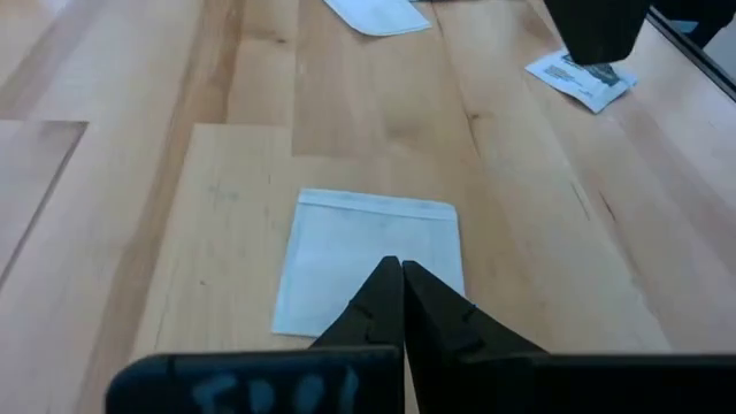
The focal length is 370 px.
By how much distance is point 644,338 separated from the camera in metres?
0.13

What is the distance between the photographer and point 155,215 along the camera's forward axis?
137 millimetres

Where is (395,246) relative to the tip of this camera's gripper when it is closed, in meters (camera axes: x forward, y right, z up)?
(0.031, -0.001, 0.005)

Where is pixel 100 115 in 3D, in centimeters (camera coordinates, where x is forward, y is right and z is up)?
(16.4, -12.0, 4.2)

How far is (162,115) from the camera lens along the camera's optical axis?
16.8cm

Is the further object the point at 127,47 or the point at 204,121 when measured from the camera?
the point at 127,47

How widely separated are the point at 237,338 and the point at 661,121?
247mm

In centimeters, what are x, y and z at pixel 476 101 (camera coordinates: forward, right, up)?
(20.2, 5.7, 5.9)

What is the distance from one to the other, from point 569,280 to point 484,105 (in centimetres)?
10.4

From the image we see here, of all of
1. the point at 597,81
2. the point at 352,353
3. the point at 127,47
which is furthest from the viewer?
the point at 597,81

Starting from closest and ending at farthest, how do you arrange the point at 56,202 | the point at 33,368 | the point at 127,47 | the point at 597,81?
the point at 33,368, the point at 56,202, the point at 127,47, the point at 597,81

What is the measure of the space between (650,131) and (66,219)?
0.28 metres

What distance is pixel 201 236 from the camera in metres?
0.13

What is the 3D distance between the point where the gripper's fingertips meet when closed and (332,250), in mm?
37

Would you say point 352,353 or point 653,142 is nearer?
point 352,353

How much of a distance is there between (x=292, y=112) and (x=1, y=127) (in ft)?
0.39

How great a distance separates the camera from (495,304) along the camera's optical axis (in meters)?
0.13

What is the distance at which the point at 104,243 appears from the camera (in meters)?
0.13

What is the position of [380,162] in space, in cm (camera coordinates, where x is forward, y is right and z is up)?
(16.6, 0.4, 2.1)

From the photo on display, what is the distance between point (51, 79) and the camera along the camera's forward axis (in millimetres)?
174

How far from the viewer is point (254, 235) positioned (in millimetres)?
137

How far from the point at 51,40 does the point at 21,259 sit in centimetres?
13.6

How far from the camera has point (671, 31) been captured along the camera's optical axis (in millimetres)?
286

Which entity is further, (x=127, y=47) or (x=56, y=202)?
(x=127, y=47)

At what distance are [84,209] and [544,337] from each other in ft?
0.56

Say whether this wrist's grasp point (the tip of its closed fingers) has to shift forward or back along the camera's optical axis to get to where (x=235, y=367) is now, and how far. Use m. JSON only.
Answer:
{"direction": "back", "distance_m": 0.074}

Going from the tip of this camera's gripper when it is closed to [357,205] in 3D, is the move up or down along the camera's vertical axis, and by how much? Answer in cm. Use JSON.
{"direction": "up", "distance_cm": 2.1}
